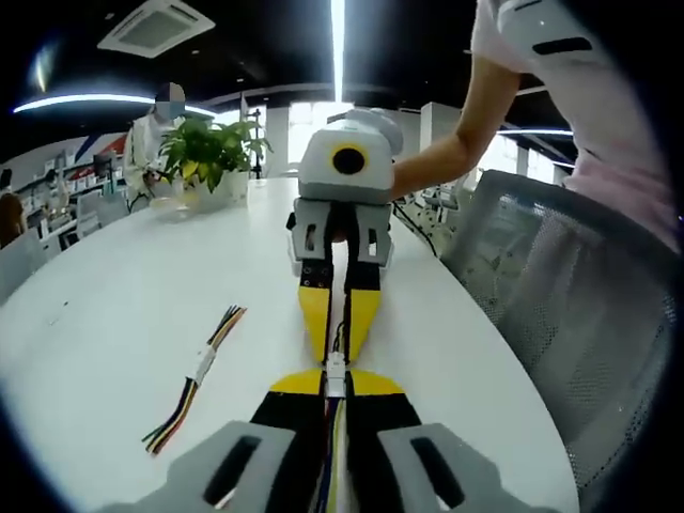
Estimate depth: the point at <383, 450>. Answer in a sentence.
I'd estimate 1.7 inches.
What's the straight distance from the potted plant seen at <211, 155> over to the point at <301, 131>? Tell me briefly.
About 194.8 inches.
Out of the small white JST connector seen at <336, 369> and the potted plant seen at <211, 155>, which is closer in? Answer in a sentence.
It's the small white JST connector.
